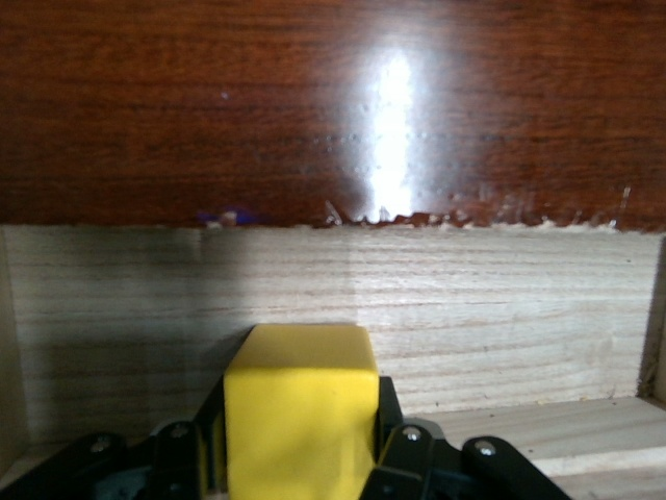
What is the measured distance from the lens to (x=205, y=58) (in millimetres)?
76

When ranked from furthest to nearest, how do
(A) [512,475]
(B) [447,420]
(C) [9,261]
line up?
(B) [447,420], (C) [9,261], (A) [512,475]

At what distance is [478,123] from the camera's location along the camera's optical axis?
8.6 cm

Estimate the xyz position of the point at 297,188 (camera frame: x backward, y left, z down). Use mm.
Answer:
(-82, 8, -13)

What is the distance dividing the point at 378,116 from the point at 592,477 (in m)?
0.175

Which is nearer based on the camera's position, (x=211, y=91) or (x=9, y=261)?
(x=211, y=91)

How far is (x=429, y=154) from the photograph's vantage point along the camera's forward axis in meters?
0.085

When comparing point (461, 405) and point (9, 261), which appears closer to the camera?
point (9, 261)

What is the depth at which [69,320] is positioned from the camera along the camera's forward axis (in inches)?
6.30

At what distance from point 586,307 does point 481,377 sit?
0.208ft

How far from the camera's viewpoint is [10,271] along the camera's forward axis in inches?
6.06

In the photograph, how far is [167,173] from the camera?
7.8cm

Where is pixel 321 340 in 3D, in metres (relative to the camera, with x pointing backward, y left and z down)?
(-0.154, 0.006, 0.034)

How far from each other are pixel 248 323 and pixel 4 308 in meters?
0.091

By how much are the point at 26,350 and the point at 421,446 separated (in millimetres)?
156

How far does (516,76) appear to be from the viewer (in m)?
0.086

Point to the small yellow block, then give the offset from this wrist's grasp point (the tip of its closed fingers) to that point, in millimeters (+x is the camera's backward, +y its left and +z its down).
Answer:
(302, 417), offset (37, 0, -8)

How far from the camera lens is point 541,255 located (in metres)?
0.189
